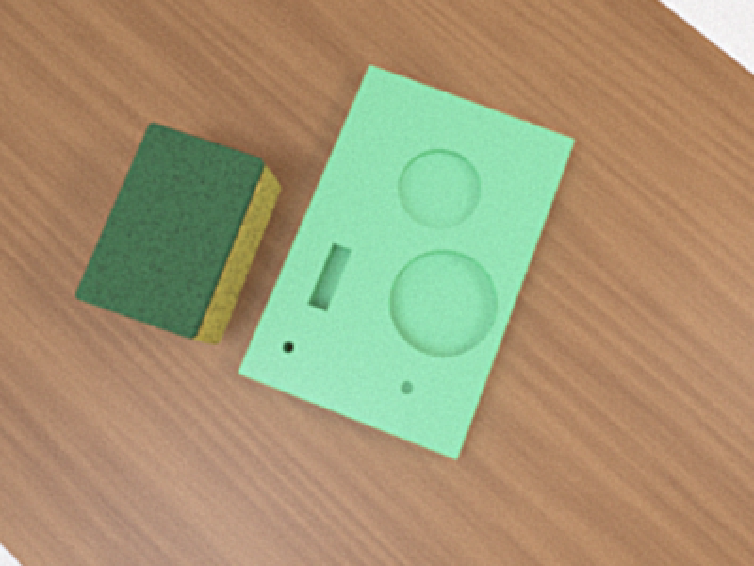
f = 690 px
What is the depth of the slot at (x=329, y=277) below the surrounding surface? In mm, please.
12

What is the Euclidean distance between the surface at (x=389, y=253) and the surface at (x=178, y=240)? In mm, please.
96

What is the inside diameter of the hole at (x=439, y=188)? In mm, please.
41

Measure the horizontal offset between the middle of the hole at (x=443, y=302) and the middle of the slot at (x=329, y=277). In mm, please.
56

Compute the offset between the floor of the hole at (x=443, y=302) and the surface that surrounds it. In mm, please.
9

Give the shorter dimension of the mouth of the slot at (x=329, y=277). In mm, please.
10

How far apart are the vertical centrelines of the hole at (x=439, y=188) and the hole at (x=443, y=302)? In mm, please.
56

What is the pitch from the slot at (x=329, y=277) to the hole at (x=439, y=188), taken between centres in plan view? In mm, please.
69

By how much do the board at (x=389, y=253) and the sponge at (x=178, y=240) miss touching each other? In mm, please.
17

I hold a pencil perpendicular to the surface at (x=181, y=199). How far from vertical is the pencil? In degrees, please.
0

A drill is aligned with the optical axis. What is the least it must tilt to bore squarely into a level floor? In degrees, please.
11

